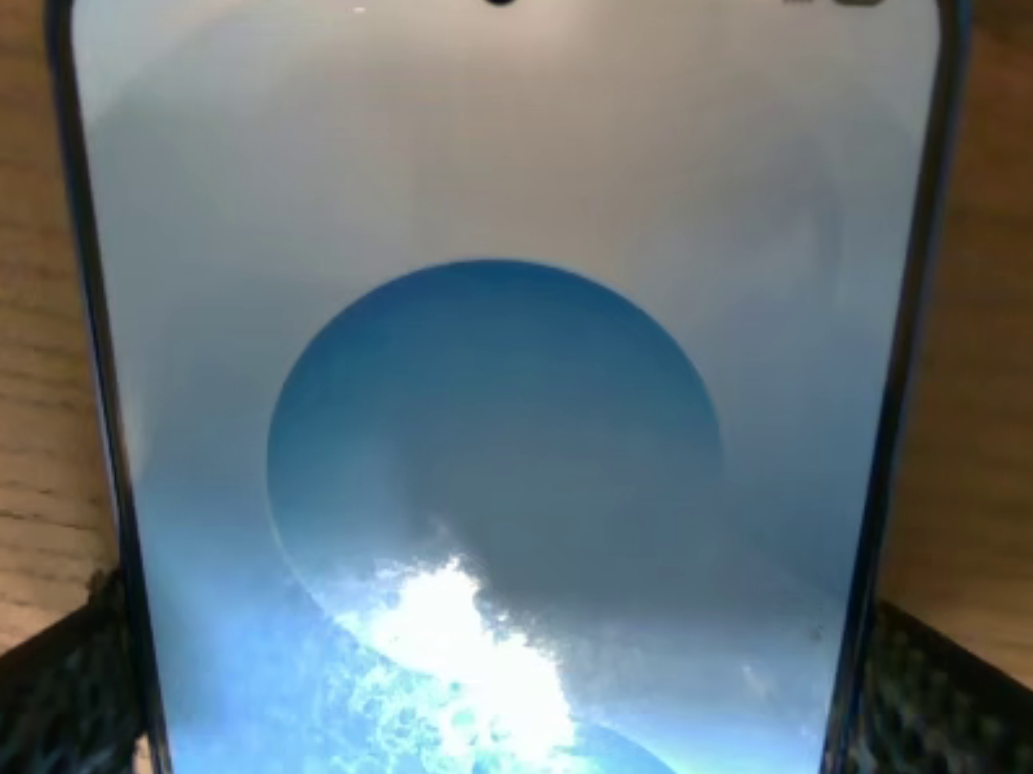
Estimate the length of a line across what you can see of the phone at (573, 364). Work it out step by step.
Physical span: about 7.4 cm
Endpoints: (97, 364), (907, 364)
Span in pixels = 907 - 97 = 810 px
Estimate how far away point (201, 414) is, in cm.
7.8
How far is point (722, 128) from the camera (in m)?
0.069
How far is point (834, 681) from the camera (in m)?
0.087
